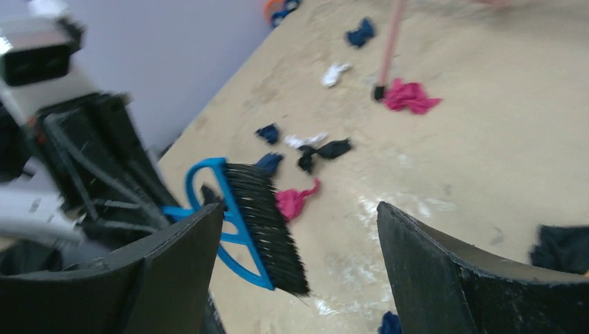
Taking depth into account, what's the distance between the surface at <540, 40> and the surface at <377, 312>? about 0.381 meters
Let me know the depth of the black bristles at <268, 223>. about 0.184 meters
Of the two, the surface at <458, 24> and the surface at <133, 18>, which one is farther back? the surface at <133, 18>
